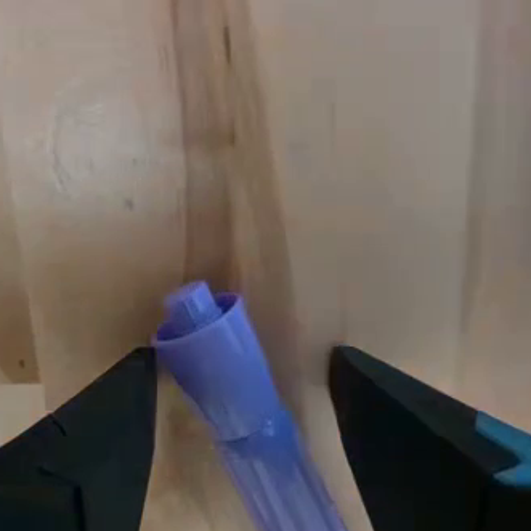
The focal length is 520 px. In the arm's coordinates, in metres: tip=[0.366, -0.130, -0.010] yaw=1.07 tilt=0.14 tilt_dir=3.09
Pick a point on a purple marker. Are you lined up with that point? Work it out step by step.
Purple marker: at (206, 342)
Spot straight below the gripper: (256, 372)
Error right in the picture ≈ -0.009 m
Error up in the picture ≈ 0.011 m
Picture right, in the arm's axes = (cos(yaw), sin(yaw)) = (cos(1.07), sin(1.07)) = (0.480, 0.877)
Picture up, in the arm's axes = (-sin(yaw), cos(yaw)) = (-0.877, 0.480)
Move = error right × picture right + error up × picture up = -0.009 × (0.480, 0.877) + 0.011 × (-0.877, 0.480) = (-0.014, -0.003) m
Goal = tip + move = (0.366, -0.130) + (-0.014, -0.003) = (0.352, -0.133) m
Length of the move = √((-0.014)² + (-0.003)²) = 0.014 m
Lined up (within 0.02 m)? 0.014 < 0.02, so yes
